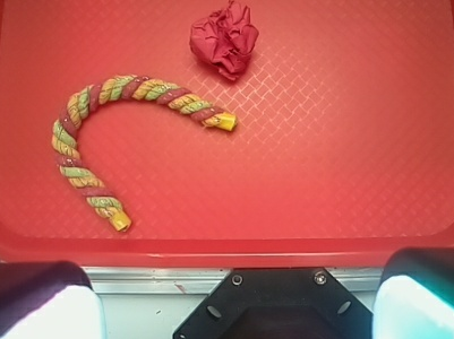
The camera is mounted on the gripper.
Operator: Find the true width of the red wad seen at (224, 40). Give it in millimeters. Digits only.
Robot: 43
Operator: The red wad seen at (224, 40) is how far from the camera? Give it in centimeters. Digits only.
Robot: 26.6
